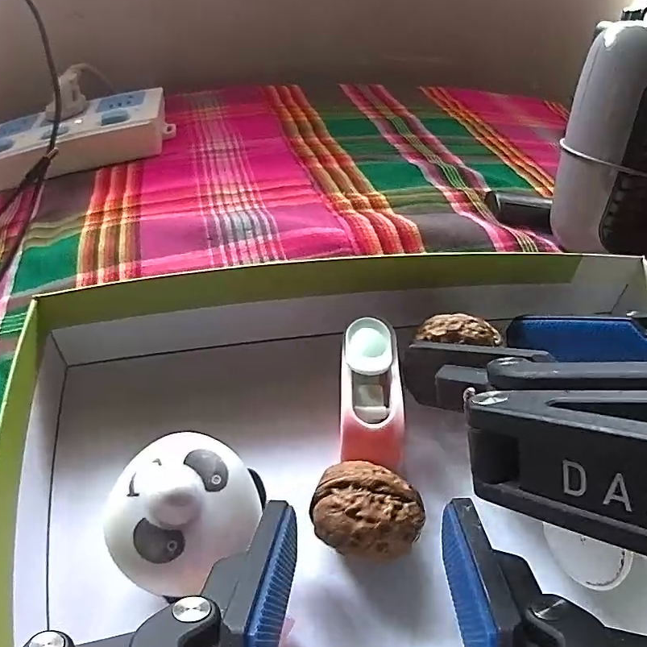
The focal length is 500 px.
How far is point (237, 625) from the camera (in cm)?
7.4
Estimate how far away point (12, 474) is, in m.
0.106
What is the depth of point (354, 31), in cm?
38.5
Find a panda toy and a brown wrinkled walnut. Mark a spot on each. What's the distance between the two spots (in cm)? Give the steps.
Panda toy: at (187, 503), depth ≈ 11.4 cm
Brown wrinkled walnut: at (366, 510), depth ≈ 11.8 cm
Difference in the image plane ≈ 4.4 cm
Depth difference = 11.8 - 11.4 = 0.4 cm
Distance = √(difference in the image plane² + depth difference²) = √(4.4² + 0.4²) = 4.4 cm
